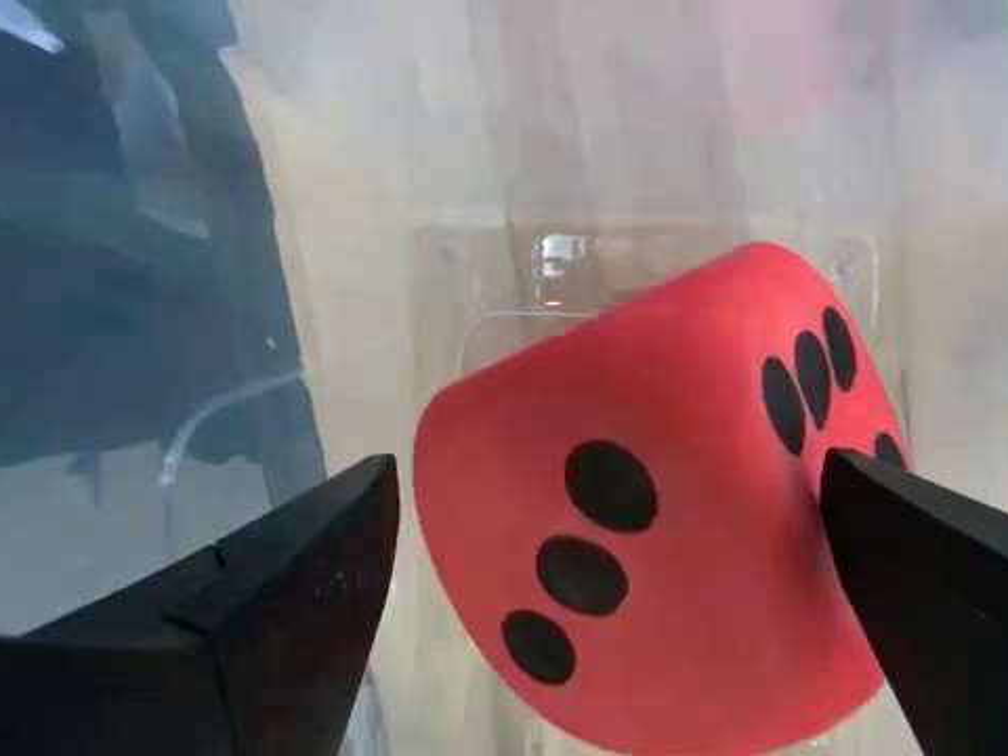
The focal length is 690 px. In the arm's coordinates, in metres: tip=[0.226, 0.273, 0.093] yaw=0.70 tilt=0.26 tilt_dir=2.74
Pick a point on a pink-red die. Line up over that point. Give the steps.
Pink-red die: at (652, 549)
Spot straight below the gripper: (629, 490)
Gap right in the picture ≈ 0.003 m
Gap up in the picture ≈ -0.009 m
Picture right, in the arm's axes = (cos(yaw), sin(yaw)) = (cos(0.70), sin(0.70)) = (0.765, 0.644)
Picture up, in the arm's axes = (-sin(yaw), cos(yaw)) = (-0.644, 0.765)
Move = gap right · picture right + gap up · picture up = 0.003 · (0.765, 0.644) + (-0.009) · (-0.644, 0.765) = (0.008, -0.005) m
New position = tip + move = (0.226, 0.273) + (0.008, -0.005) = (0.234, 0.268) m
Length of the move = √(0.008² + (-0.005)²) = 0.009 m
Already lined up (within 0.02 m)? 0.009 < 0.02, so yes
